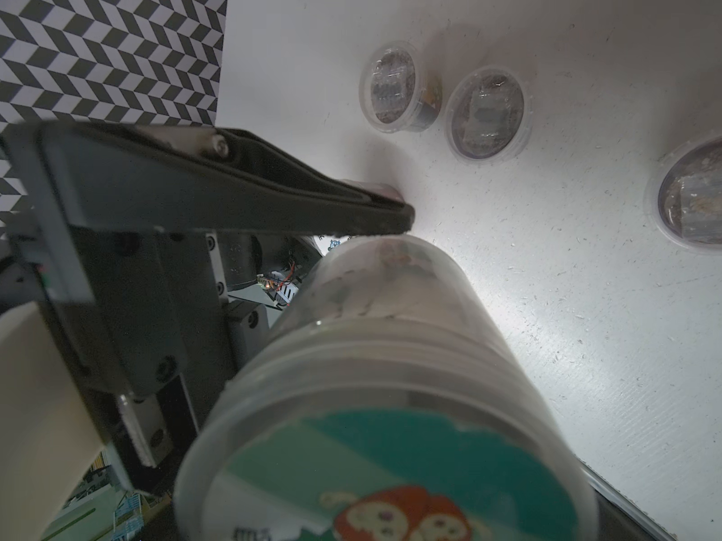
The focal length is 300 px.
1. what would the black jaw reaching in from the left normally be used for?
it's used for gripping and picking things up.
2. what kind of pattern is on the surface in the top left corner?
it's a geometric pattern of dark and white slanted blocks in zigzag rows.
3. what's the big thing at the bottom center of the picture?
a translucent plastic container
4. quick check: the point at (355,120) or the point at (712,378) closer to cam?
point at (712,378)
